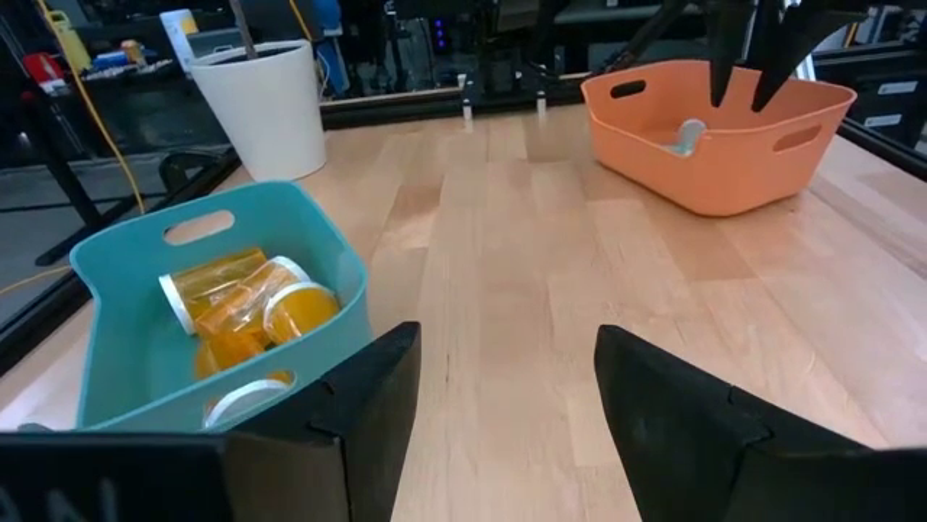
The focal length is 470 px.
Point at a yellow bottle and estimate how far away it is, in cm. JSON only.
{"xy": [304, 306], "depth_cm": 29.2}
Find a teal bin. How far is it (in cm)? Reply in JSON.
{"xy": [162, 403], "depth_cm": 18.2}
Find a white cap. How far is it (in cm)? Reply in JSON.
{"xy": [246, 398], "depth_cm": 20.8}
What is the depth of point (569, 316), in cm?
32.0
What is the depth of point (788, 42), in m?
0.330
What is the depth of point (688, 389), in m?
0.072
